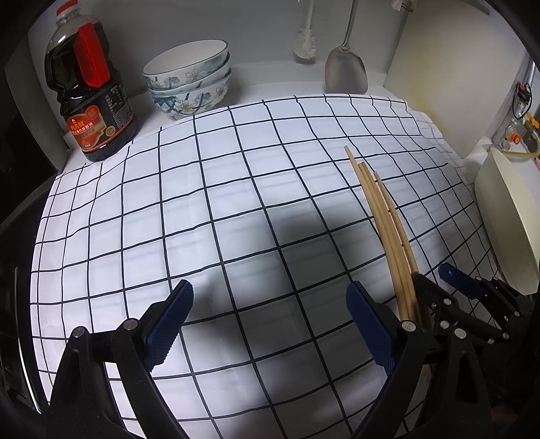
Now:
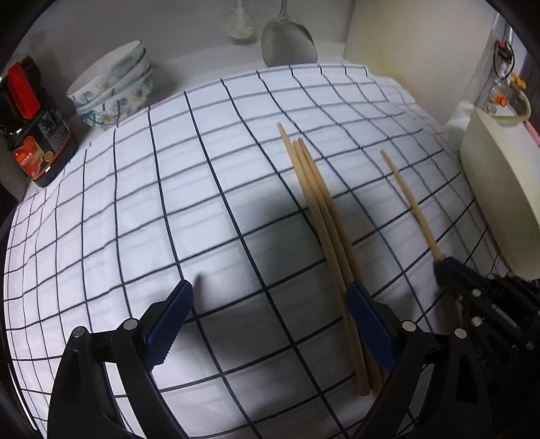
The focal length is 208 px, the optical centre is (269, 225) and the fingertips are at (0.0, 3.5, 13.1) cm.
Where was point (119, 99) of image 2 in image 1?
[204, 93]
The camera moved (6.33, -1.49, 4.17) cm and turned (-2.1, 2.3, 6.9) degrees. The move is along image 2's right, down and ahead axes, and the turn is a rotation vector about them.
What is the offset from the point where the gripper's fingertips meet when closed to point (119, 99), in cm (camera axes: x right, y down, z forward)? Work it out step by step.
In image 1: (204, 93)
Lens distortion: too large to triangulate
Depth by eye: about 15.6 cm
Right of the camera: about -17.0 cm
Down from the camera: about -14.3 cm
Offset = (right, down, depth) - fingertips = (-17.0, -14.3, 15.6) - (0.0, 3.5, 13.1) = (-17.0, -17.8, 2.5) cm
If I closed now, would that point be between the fingertips? no
